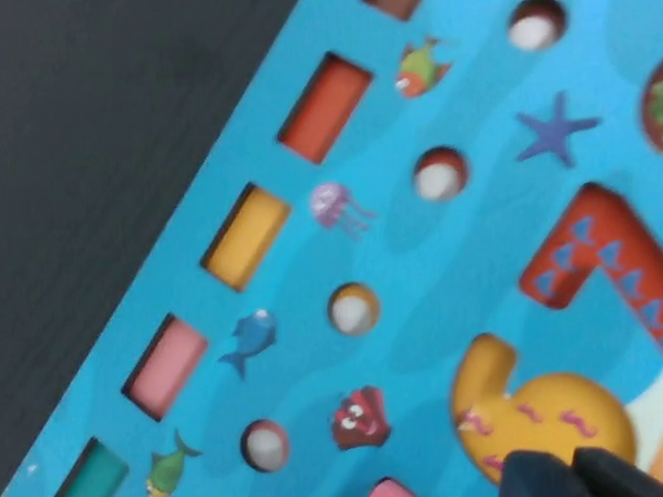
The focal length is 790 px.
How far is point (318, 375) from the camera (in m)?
0.17
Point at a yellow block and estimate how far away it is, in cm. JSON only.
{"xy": [247, 235], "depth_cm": 18.6}
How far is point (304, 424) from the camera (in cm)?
17.2
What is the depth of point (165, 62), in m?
0.21
